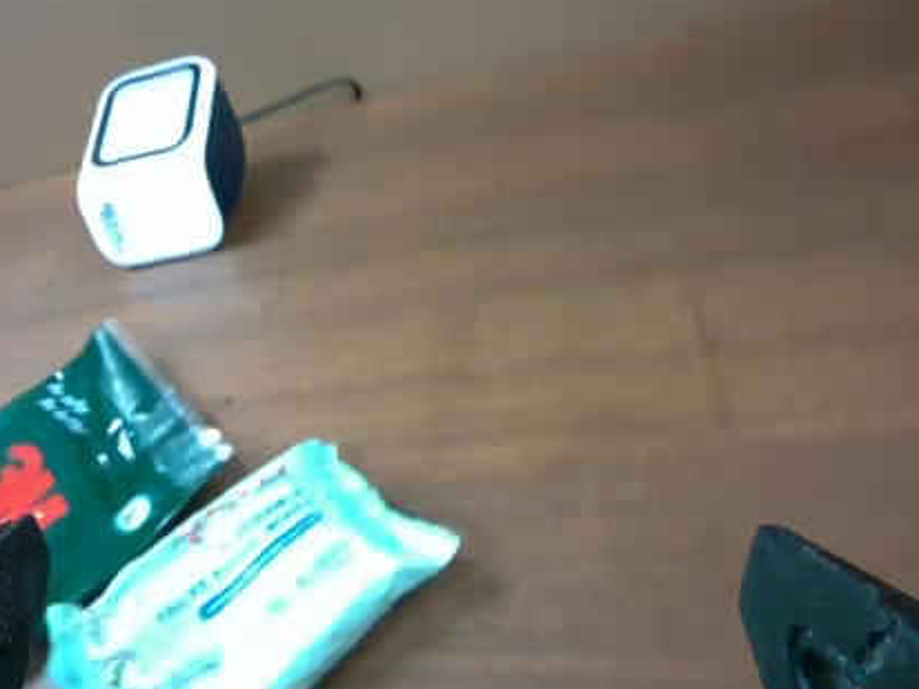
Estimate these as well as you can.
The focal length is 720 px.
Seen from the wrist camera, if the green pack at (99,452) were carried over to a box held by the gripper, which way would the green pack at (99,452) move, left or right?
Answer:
Right.
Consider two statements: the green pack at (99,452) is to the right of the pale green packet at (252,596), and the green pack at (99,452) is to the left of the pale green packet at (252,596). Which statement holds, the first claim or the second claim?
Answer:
The second claim.
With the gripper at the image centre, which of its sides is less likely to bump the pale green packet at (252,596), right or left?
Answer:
Right.
